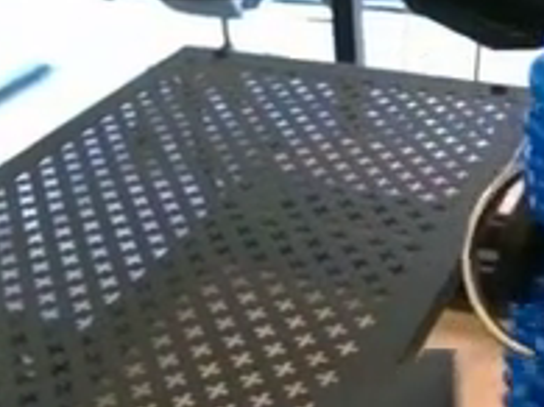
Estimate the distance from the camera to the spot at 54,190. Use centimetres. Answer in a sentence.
The range from the camera to the spot at 54,190 is 43.0 cm.

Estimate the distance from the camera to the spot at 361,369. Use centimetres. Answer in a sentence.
The range from the camera to the spot at 361,369 is 29.9 cm.

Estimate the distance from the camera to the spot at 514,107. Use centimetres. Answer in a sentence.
The range from the camera to the spot at 514,107 is 46.0 cm.

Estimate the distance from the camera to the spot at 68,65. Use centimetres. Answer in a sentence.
The range from the camera to the spot at 68,65 is 338.5 cm.

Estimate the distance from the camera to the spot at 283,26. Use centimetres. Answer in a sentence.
The range from the camera to the spot at 283,26 is 299.2 cm.

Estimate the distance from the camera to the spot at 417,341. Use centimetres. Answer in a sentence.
The range from the camera to the spot at 417,341 is 31.2 cm.

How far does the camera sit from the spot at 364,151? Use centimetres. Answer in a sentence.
The spot at 364,151 appears at a camera distance of 43.2 cm.

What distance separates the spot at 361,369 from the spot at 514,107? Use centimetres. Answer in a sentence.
Between the spot at 361,369 and the spot at 514,107, the distance is 21.6 cm.

